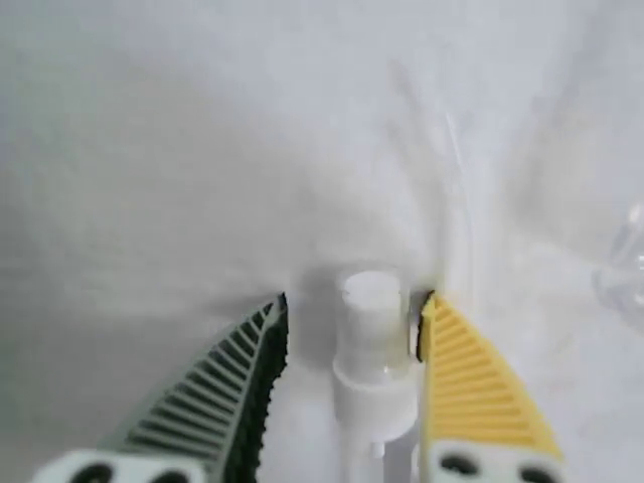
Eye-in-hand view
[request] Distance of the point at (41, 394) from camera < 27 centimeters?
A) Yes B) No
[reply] A
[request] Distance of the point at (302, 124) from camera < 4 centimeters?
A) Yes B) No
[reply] B
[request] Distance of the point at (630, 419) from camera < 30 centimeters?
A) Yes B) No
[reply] A
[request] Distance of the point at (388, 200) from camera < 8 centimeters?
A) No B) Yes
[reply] A
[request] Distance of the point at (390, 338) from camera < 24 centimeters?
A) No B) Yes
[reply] B
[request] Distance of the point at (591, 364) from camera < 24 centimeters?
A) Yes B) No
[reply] A
